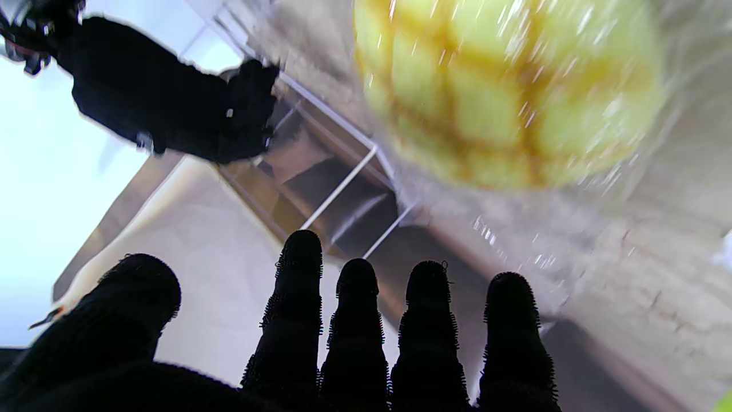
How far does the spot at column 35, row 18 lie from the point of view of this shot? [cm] About 20.4 cm.
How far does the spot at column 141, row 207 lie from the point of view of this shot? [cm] About 103.4 cm.
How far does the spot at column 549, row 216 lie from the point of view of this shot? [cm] About 22.9 cm.
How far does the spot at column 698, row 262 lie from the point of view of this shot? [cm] About 14.6 cm.
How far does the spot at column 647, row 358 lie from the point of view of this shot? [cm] About 34.7 cm.
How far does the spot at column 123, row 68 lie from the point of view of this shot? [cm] About 23.0 cm.
